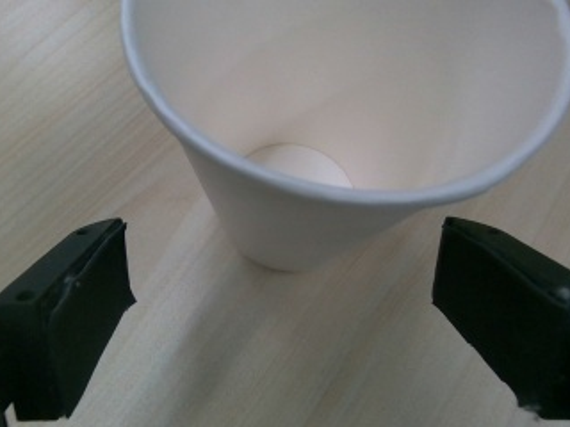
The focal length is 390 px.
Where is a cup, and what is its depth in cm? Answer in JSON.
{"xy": [348, 134], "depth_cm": 16.1}
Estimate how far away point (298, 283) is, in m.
0.167
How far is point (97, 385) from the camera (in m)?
0.152
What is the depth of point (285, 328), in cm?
16.0
